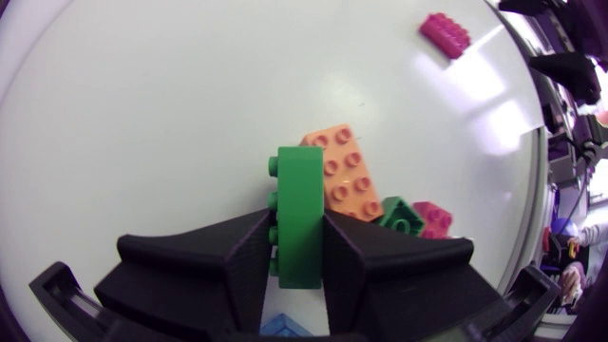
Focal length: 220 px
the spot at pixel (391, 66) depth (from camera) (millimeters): 179
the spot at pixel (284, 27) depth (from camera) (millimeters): 173
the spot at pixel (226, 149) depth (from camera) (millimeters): 140
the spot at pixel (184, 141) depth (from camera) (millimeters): 137
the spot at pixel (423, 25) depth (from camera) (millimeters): 193
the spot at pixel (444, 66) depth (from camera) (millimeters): 195
